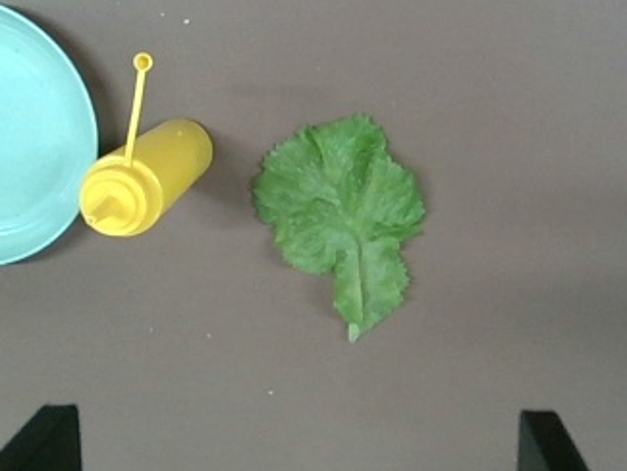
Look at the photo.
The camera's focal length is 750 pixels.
Along the tool's pointing axis, how far past the tip is the green lettuce leaf? Answer in m. 0.387 metres.
How far in front of the tool tip does the yellow squeeze bottle sit along the approach axis, ignoring sideways offset? Answer in m. 0.251 metres.
How far must I translate sideways so my jaws align with the yellow squeeze bottle? Answer in m. Left: 0.106 metres.
Give the up/down error between the gripper's forward axis and the yellow squeeze bottle, measured in the wrist camera view. Answer in m. Up: 0.017 metres.
How far do I need to slide sideways to line up with the green lettuce leaf? Answer in m. Right: 0.003 metres.
